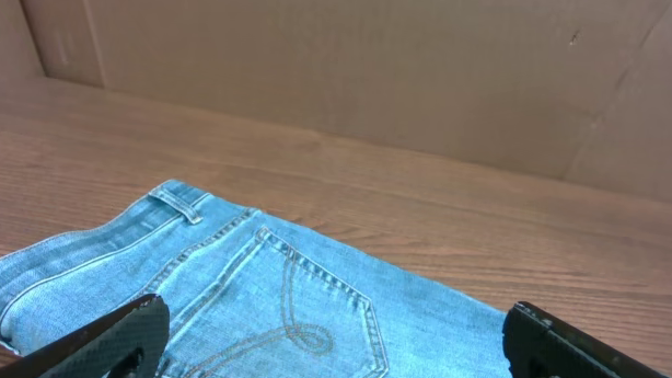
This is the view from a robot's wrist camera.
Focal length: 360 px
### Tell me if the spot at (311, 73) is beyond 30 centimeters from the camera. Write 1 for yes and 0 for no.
1

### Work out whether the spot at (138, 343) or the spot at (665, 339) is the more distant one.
The spot at (665, 339)

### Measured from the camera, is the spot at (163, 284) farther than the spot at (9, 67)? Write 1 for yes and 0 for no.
0

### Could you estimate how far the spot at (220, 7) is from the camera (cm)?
Around 52.0 centimeters

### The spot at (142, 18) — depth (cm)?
Around 54.2 centimeters

